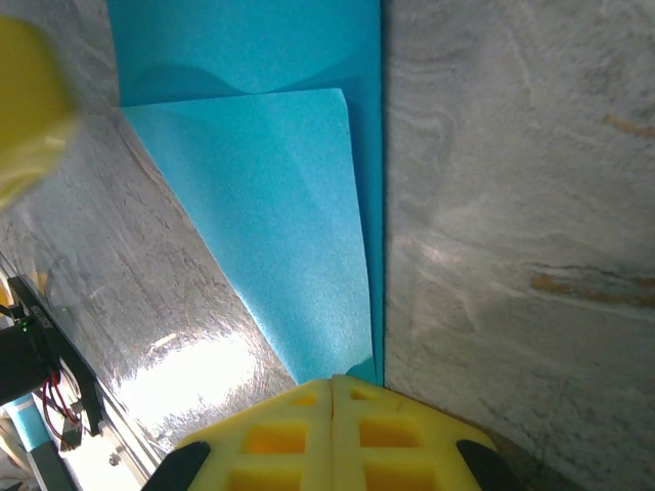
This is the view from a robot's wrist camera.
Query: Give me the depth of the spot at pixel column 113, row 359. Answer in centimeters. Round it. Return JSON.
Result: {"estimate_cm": 24}
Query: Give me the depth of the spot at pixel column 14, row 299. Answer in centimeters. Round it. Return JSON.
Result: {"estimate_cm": 41}
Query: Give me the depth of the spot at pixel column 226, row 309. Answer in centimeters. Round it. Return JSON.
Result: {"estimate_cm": 12}
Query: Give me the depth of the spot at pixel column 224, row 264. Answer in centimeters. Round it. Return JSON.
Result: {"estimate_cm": 11}
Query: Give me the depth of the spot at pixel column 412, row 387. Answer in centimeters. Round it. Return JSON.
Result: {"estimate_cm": 8}
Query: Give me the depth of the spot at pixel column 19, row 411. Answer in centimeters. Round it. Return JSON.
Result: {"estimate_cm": 66}
